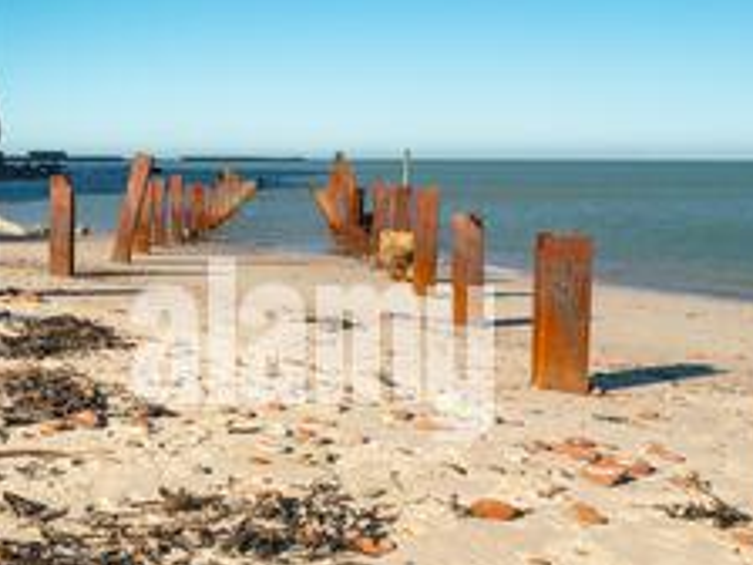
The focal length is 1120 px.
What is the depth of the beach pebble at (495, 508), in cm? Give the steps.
Opposite edges: (467, 505), (524, 515)
Physical size ≈ 25.5 cm
Apparent size = √((524 − 467)² + (515 − 505)²) = 58 px
Distance = focal length × physical size ÷ apparent size = 1120 × 25.5 ÷ 58 = 492.4 cm
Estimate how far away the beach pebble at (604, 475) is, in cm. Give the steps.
Opposite edges: (582, 471), (632, 478)
Physical size ≈ 25.4 cm
Apparent size = √((632 − 582)² + (478 − 471)²) = 50 px
Distance = focal length × physical size ÷ apparent size = 1120 × 25.4 ÷ 50 = 569.0 cm
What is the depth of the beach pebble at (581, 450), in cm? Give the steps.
Opposite edges: (555, 447), (603, 454)
Physical size ≈ 27.0 cm
Apparent size = √((603 − 555)² + (454 − 447)²) = 49 px
Distance = focal length × physical size ÷ apparent size = 1120 × 27.0 ÷ 49 = 617.1 cm
